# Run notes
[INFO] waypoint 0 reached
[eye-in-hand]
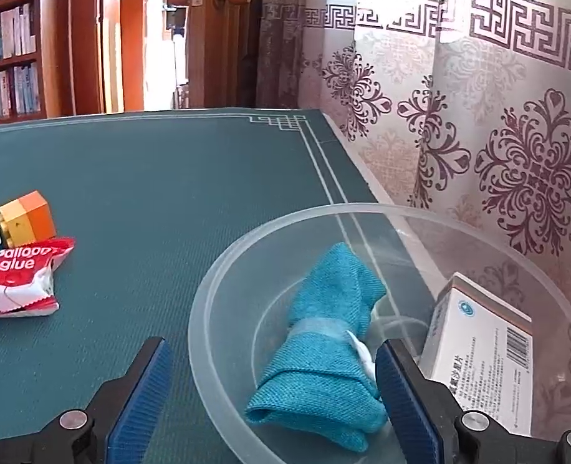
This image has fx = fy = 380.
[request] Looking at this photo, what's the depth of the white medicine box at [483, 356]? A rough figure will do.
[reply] That's 165 mm.
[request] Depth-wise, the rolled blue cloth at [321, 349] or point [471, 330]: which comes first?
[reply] The rolled blue cloth at [321, 349] is closest.
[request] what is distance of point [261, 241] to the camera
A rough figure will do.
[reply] Estimated at 234 mm.
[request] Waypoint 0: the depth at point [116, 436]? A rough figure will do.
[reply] About 67 mm from the camera.
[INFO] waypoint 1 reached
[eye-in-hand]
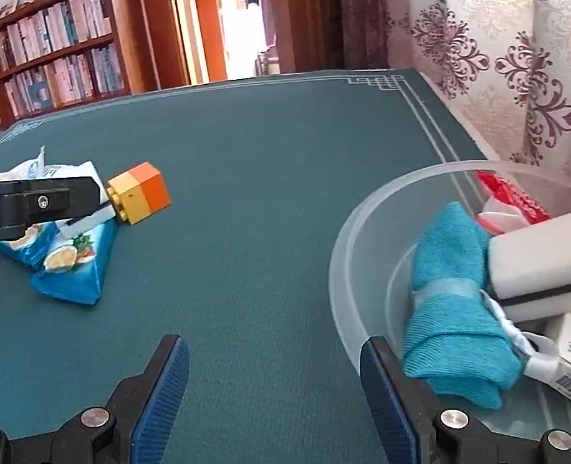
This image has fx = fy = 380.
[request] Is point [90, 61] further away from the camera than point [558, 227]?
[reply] Yep
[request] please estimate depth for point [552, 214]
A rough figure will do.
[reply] 233 mm.
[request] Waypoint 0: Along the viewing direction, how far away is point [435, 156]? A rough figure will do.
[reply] I'd say 277 mm.
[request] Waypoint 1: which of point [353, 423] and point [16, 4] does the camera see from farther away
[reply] Point [16, 4].
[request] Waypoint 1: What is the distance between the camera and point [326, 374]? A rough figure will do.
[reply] 174 mm, roughly.
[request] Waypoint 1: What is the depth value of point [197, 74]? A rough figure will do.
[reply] The depth is 1622 mm.
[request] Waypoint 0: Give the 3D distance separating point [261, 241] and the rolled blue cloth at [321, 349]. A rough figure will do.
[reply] Looks like 98 mm.
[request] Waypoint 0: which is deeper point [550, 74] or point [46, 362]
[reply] Point [550, 74] lies farther out.
